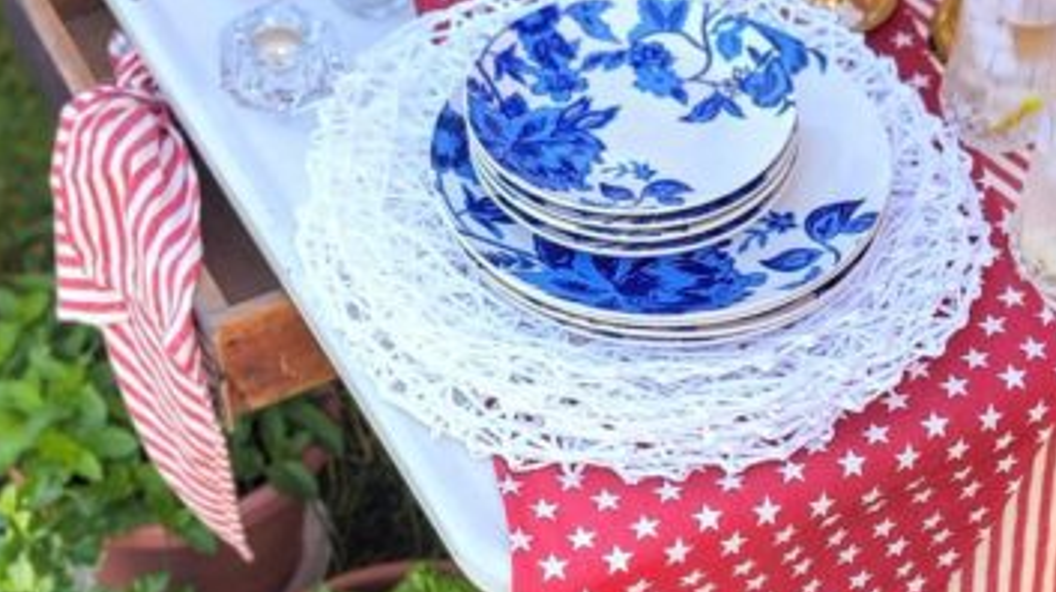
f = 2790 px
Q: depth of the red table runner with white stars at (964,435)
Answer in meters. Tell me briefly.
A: The camera is 1.65 m from the red table runner with white stars at (964,435).
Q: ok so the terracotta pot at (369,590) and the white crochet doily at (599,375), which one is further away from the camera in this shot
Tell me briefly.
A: The more distant is the terracotta pot.
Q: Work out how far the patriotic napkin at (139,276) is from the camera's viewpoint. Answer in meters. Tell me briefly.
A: Close to 1.86 m.
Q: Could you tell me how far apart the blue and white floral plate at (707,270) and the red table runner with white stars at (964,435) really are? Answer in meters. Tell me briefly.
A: That's roughly 0.18 m.
